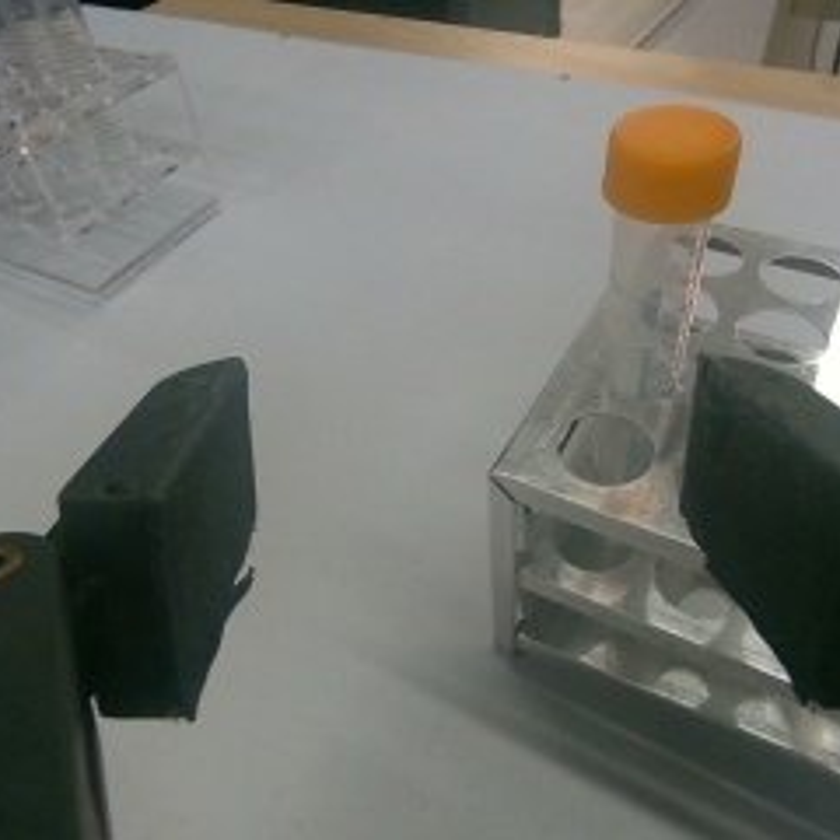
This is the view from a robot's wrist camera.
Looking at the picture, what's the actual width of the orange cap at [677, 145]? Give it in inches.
0.7in.

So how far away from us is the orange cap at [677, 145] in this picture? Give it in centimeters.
11.9cm.

